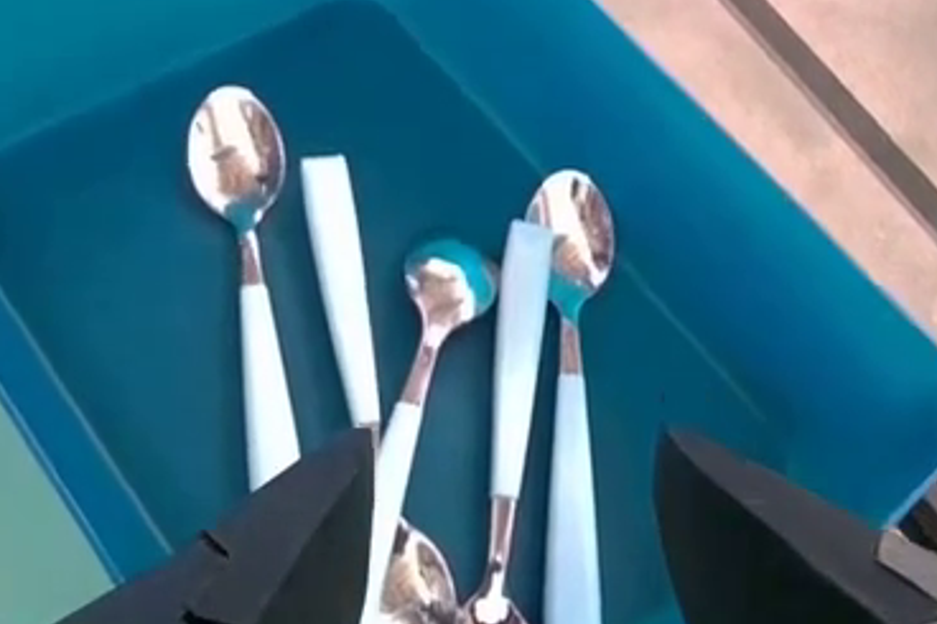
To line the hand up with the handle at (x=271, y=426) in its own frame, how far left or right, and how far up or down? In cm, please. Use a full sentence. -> The sideways and vertical offset from the gripper's axis to the handle at (x=271, y=426) is 6.2 centimetres to the left and 4.9 centimetres down.
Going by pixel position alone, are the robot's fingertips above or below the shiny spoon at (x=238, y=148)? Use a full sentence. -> The robot's fingertips appear below the shiny spoon at (x=238, y=148) in the photo.
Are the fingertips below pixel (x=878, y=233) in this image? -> Yes.
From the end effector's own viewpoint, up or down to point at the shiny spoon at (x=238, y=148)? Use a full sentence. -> Judging by the wrist camera, the tool tip reaches alignment with the shiny spoon at (x=238, y=148) by moving up.
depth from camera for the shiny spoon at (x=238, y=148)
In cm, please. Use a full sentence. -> As far as I can tell, the shiny spoon at (x=238, y=148) is 26.1 centimetres from the camera.
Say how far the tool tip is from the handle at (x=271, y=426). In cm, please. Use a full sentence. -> The separation between the fingertips and the handle at (x=271, y=426) measures 13.5 centimetres.
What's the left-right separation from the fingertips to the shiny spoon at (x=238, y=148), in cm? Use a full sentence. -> The off-center distance of the shiny spoon at (x=238, y=148) from the gripper centerline is 8.0 centimetres to the left.
